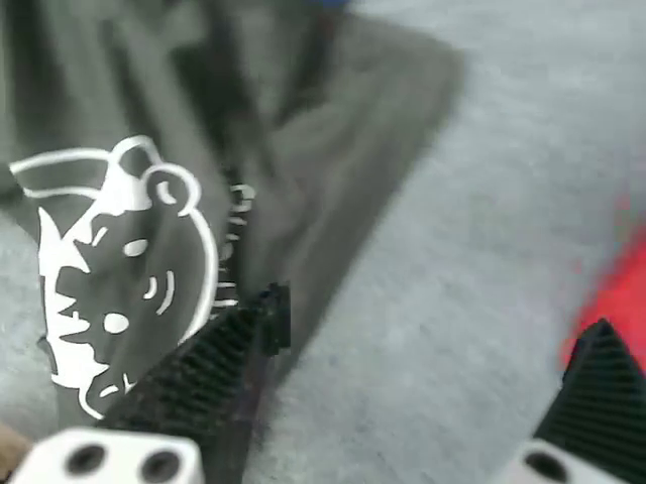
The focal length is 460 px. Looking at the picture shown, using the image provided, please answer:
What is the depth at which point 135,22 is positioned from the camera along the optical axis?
0.687 ft

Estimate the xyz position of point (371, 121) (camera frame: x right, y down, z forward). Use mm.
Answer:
(25, -53, 212)

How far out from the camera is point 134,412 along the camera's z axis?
0.084 metres

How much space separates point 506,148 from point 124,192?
18.2cm

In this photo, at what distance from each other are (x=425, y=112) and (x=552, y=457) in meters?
0.167

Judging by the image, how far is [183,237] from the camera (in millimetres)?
229

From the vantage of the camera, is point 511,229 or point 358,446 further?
point 358,446

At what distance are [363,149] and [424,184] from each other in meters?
0.033

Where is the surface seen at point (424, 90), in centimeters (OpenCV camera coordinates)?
(4.8, -6.6, 20.8)

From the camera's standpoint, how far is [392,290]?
22.9cm

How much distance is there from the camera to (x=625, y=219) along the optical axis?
21.5 cm

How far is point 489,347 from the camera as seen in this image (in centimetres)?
23.3

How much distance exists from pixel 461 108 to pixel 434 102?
1.3 centimetres

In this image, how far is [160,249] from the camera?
23.1 cm

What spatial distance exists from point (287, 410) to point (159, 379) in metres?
0.169

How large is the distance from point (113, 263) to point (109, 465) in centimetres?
17.6

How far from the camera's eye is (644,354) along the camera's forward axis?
188mm

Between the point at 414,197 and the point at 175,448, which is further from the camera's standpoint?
the point at 414,197

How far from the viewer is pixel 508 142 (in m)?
0.211

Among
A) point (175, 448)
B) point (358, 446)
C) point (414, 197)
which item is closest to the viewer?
point (175, 448)

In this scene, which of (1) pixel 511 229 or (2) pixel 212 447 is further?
(1) pixel 511 229

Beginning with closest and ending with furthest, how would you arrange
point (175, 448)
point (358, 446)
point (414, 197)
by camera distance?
point (175, 448) < point (414, 197) < point (358, 446)

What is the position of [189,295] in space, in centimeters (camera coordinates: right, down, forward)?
(-6.5, 3.0, 23.4)
